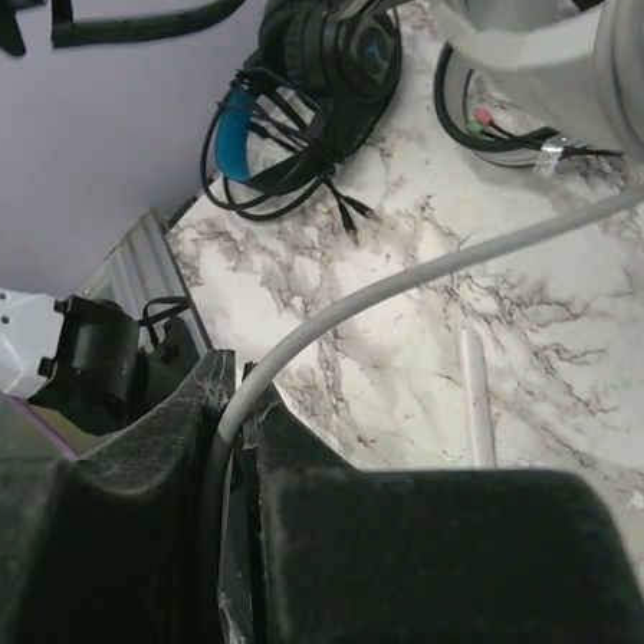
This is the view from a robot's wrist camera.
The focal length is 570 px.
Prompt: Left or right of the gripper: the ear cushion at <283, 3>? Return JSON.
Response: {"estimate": "right"}

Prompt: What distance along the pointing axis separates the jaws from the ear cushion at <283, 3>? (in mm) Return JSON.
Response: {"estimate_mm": 428}

